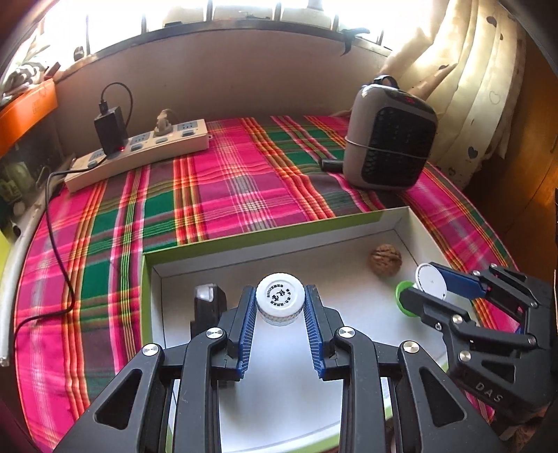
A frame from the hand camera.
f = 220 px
Please tell me the depth of the surface at (x=110, y=295) as seen from the camera. I need it in cm. Leave out the unit.
13.9
Compare the surface at (x=99, y=175) with the surface at (x=198, y=339): which one is closer to the camera?
surface at (x=198, y=339)
Camera-to-surface at (x=177, y=358) range in cm? Leave out the unit.
6.5
How far from the camera would you say the surface at (x=241, y=273) is in cm? Leave out the unit.
16.7
Say how far the surface at (x=110, y=295) is from the surface at (x=198, y=339). I need it in cm. Leave out the unit.
13.3
